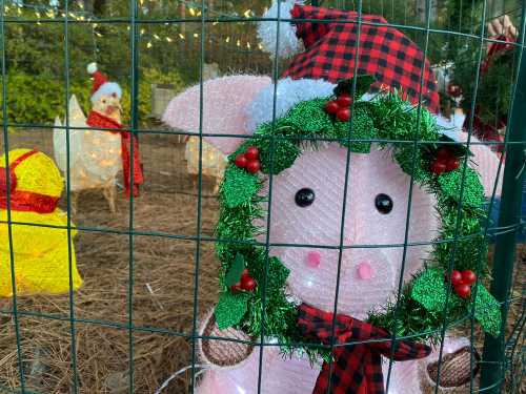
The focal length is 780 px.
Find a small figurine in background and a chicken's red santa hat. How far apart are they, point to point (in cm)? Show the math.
Small figurine in background: at (98, 144), depth ≈ 261.6 cm
Chicken's red santa hat: at (102, 84), depth ≈ 282.5 cm
Difference in the image plane ≈ 23.4 cm
Depth difference = 282.5 - 261.6 = 20.9 cm
Total distance = sqrt(difference in the image plane^2 + depth difference^2) = sqrt(23.4^2 + 20.9^2) = 31.4 cm
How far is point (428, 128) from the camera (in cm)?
130.8
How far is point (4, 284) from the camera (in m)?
1.892
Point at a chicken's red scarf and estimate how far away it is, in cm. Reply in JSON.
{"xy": [124, 149], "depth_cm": 273.4}
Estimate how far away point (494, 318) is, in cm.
136.6
